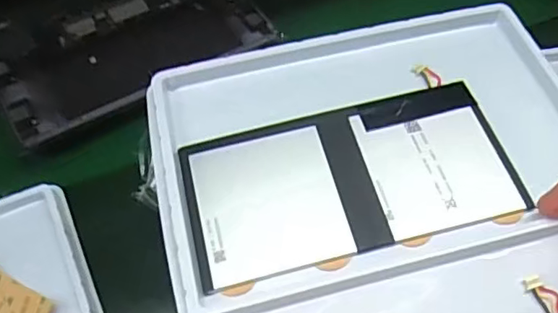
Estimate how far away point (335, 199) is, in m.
0.304
